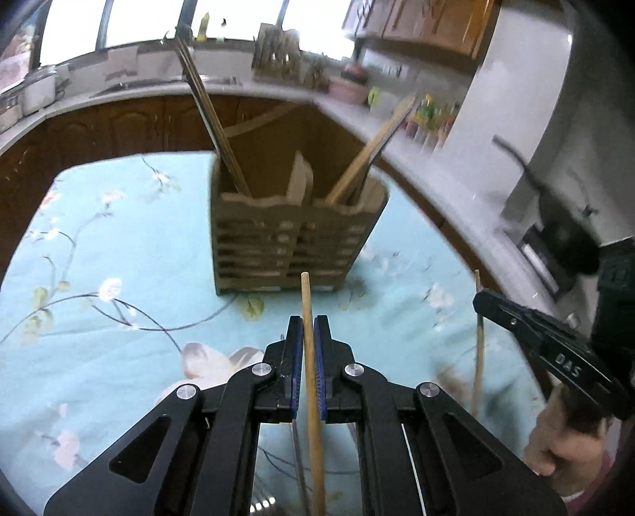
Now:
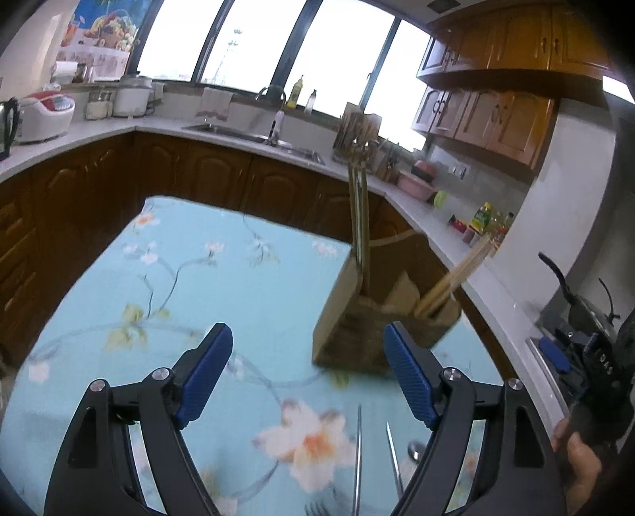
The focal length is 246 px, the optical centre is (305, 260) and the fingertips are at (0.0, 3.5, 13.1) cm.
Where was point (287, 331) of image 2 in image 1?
[186, 263]
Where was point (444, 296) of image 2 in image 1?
[361, 175]
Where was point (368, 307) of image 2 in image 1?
[239, 204]
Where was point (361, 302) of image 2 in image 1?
[228, 200]
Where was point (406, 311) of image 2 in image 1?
[298, 199]
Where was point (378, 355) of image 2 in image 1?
[290, 266]
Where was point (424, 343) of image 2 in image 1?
[347, 243]
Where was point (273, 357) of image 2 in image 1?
[172, 297]
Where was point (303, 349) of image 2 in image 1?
[205, 280]
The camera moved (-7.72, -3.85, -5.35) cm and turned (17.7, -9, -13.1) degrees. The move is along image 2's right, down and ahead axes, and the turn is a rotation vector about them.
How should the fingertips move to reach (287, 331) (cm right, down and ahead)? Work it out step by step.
In image 1: (186, 263)
Lens distortion: too large to triangulate
Depth ≈ 31.8 cm
Right of the camera ≈ -2.5 cm
Down from the camera ≈ 9.4 cm
Offset = (right, down, depth) - fingertips = (-2.5, 9.4, 31.8) - (0.0, 3.5, 13.1) = (-2.5, 5.9, 18.7) cm
Between the fingers? no
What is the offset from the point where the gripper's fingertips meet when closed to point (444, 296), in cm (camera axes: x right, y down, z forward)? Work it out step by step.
In image 1: (361, 175)
Lens distortion: too large to triangulate
Depth ≈ 27.0 cm
Right of the camera ≈ 17.4 cm
Down from the camera ≈ 4.5 cm
Offset = (right, down, depth) - fingertips = (17.4, 4.5, 27.0) - (0.0, 3.5, 13.1) = (17.4, 1.0, 13.9) cm
Between the fingers? no
